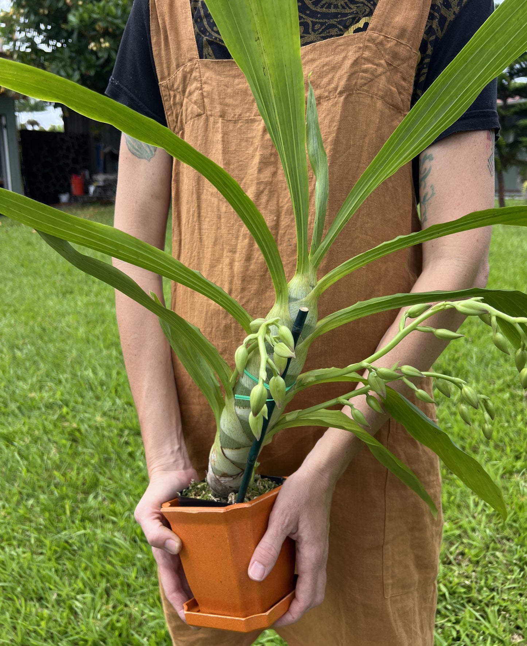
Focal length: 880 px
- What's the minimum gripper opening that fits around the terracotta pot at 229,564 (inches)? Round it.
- 5 inches
